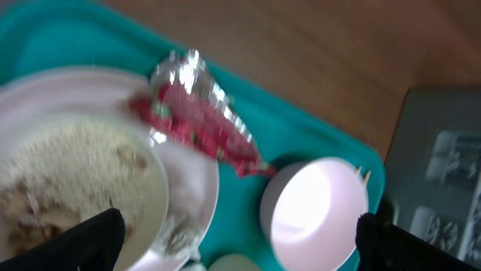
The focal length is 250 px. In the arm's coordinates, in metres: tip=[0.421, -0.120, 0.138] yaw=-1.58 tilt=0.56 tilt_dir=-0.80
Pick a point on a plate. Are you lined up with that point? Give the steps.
Plate: pixel (74, 89)
Where the gripper would land: (178, 163)
Error right in the picture: about -0.077 m
Error up in the picture: about 0.060 m
Picture right, in the arm's axes = (cos(yaw), sin(yaw)) = (cos(-1.58), sin(-1.58)) = (-0.009, -1.000)
Picture up, in the arm's axes = (-sin(yaw), cos(yaw)) = (1.000, -0.009)
Move = error right * picture right + error up * picture up = -0.077 * (-0.009, -1.000) + 0.060 * (1.000, -0.009) = (0.061, 0.076) m
Goal = tip + move = (0.421, -0.120) + (0.061, 0.076) = (0.482, -0.044) m
Length of the move = sqrt(0.061^2 + 0.076^2) = 0.097 m
Lined up (within 0.02 m)? 0.097 >= 0.02, so no
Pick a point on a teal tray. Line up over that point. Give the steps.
Teal tray: pixel (58, 33)
Where the gripper would land: (178, 163)
Error right in the picture: about -0.086 m
Error up in the picture: about 0.102 m
Picture right, in the arm's axes = (cos(yaw), sin(yaw)) = (cos(-1.58), sin(-1.58)) = (-0.009, -1.000)
Picture up, in the arm's axes = (-sin(yaw), cos(yaw)) = (1.000, -0.009)
Move = error right * picture right + error up * picture up = -0.086 * (-0.009, -1.000) + 0.102 * (1.000, -0.009) = (0.103, 0.085) m
Goal = tip + move = (0.421, -0.120) + (0.103, 0.085) = (0.524, -0.035) m
Length of the move = sqrt(0.103^2 + 0.085^2) = 0.134 m
Lined up to begin with (within 0.02 m)? 0.134 >= 0.02, so no
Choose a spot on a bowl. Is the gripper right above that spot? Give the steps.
Bowl: pixel (314, 196)
Where the gripper would land: (178, 163)
Error right in the picture: about 0.154 m
Error up in the picture: about -0.050 m
Picture right, in the arm's axes = (cos(yaw), sin(yaw)) = (cos(-1.58), sin(-1.58)) = (-0.009, -1.000)
Picture up, in the arm's axes = (-sin(yaw), cos(yaw)) = (1.000, -0.009)
Move = error right * picture right + error up * picture up = 0.154 * (-0.009, -1.000) + (-0.050) * (1.000, -0.009) = (-0.051, -0.154) m
Goal = tip + move = (0.421, -0.120) + (-0.051, -0.154) = (0.370, -0.274) m
Length of the move = sqrt((-0.051)^2 + (-0.154)^2) = 0.162 m
Lined up (within 0.02 m)? 0.162 >= 0.02, so no
